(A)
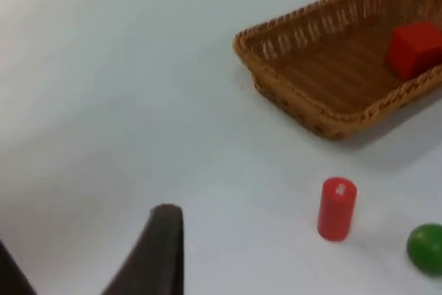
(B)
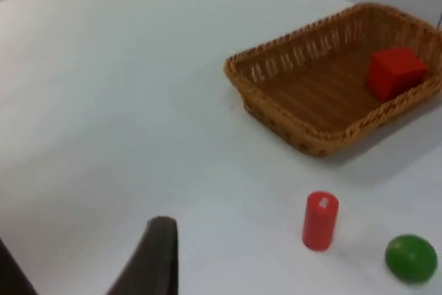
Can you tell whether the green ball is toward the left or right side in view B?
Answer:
right
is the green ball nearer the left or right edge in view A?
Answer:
right
